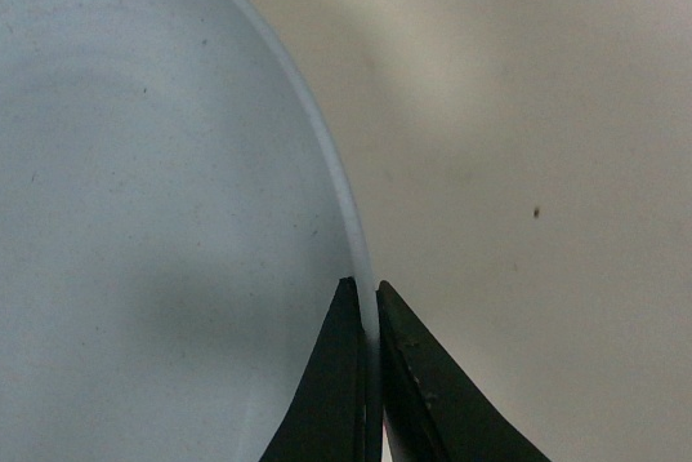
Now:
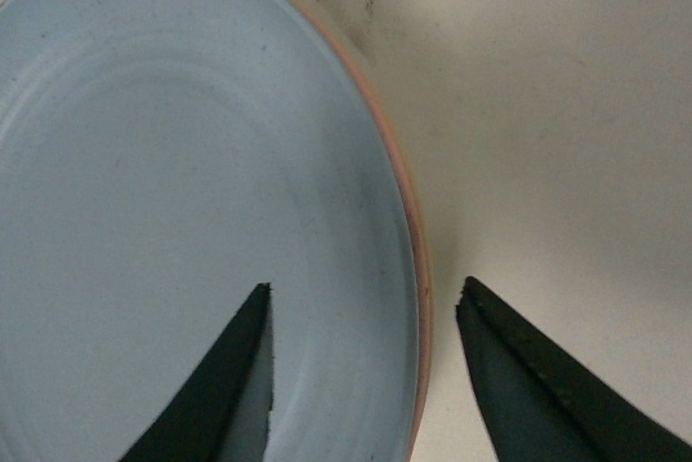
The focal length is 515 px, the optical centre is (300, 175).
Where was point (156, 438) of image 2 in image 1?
on the gripper
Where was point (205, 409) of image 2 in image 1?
on the gripper
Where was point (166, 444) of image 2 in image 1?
on the gripper
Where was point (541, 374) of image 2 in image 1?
on the gripper
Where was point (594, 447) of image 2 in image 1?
on the gripper
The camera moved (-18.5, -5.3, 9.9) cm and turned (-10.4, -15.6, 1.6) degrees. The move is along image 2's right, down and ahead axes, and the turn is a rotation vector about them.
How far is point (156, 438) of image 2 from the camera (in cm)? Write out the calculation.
Match in image 1: it moves with the camera, so can't triangulate
Depth: about 6.7 cm
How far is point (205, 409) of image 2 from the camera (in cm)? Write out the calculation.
Match in image 1: it moves with the camera, so can't triangulate
Depth: about 7.1 cm
